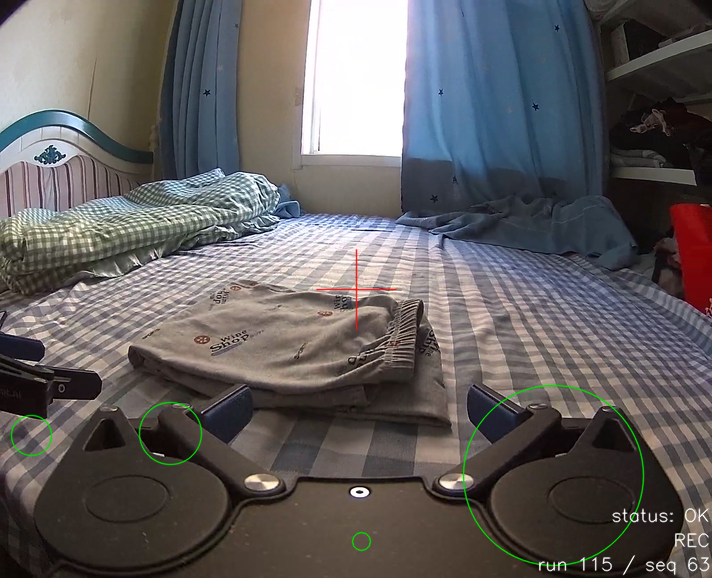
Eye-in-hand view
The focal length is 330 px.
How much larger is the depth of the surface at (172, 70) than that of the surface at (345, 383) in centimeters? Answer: Estimated 93.5cm.
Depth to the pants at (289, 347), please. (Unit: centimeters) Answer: Looks like 29.9cm.
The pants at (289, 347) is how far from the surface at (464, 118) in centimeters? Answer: Just about 135.2cm.
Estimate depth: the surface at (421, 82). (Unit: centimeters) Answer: Approximately 121.4cm.
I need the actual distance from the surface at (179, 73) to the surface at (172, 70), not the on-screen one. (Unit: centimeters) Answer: I get 7.9cm.
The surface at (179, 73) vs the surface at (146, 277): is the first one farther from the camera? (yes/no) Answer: Yes
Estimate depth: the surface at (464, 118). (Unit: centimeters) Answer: 122.1cm.
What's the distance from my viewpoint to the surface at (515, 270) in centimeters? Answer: Its depth is about 69.9cm.
